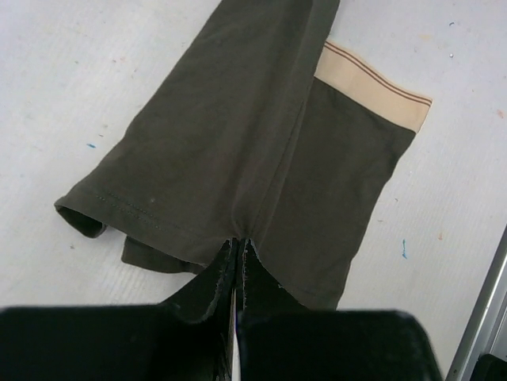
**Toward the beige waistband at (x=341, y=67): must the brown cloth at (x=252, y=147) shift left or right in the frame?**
right

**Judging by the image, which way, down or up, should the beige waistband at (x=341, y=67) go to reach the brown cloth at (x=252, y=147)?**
down

